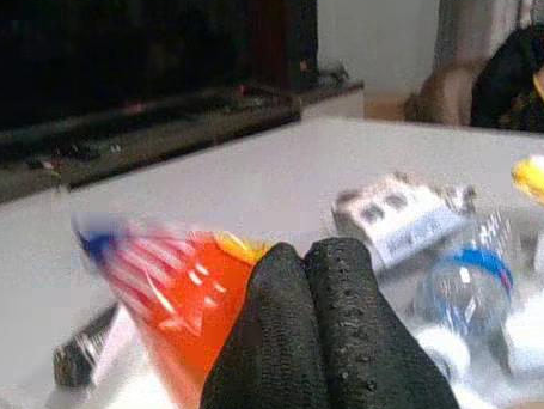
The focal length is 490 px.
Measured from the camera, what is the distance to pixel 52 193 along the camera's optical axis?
107.8cm

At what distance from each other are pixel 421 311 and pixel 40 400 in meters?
0.224

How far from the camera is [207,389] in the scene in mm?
67

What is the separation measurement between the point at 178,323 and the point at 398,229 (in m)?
0.228

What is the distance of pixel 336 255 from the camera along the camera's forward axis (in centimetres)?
8.0

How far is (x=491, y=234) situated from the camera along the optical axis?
32.0 centimetres

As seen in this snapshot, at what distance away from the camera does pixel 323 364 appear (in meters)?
0.062

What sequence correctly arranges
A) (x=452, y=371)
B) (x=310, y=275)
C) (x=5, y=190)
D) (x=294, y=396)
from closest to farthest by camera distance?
(x=294, y=396) < (x=310, y=275) < (x=452, y=371) < (x=5, y=190)

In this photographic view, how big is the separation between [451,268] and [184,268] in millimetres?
202

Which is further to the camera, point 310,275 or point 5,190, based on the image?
point 5,190

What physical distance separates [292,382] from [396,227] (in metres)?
0.281

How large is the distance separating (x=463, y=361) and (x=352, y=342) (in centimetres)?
19.3

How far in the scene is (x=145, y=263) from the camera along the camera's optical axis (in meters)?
0.138

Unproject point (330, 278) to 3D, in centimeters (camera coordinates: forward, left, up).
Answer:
(7.5, -0.9, -1.1)

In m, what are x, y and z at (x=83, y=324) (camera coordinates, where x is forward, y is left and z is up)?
(0.331, 0.131, -0.083)

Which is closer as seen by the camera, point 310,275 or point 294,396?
point 294,396

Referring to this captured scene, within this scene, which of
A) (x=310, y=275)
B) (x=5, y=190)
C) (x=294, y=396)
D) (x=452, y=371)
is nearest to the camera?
(x=294, y=396)

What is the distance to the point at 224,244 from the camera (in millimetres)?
134

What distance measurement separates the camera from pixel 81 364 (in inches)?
9.81

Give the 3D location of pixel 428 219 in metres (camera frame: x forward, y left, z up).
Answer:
(0.324, -0.104, -0.010)

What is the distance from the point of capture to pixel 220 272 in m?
0.128
